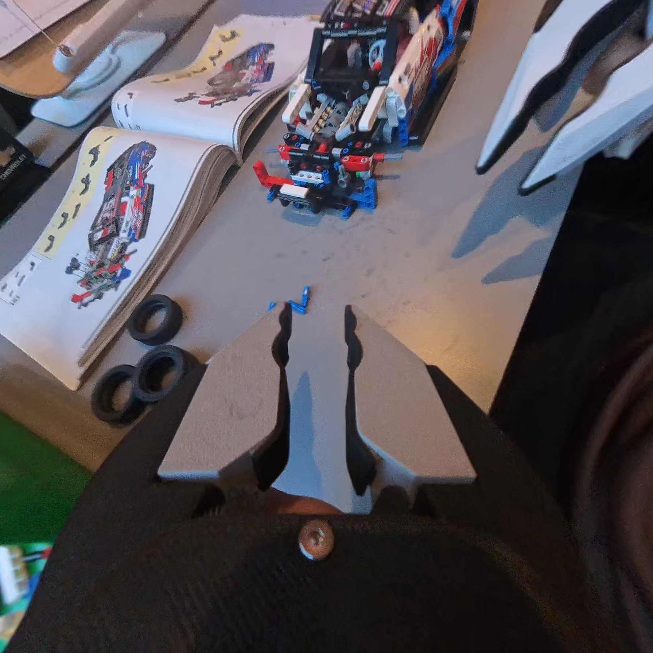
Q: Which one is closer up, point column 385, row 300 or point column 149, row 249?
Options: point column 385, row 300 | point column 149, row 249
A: point column 385, row 300
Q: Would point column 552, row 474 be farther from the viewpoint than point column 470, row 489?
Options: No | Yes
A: Yes
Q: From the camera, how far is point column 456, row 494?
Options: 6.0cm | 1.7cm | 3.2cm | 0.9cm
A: 6.0cm
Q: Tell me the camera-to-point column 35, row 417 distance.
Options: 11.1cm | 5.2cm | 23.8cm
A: 23.8cm
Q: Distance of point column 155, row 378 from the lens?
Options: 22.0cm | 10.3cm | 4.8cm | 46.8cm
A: 22.0cm
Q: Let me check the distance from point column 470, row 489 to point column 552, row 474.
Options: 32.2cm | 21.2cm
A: 21.2cm
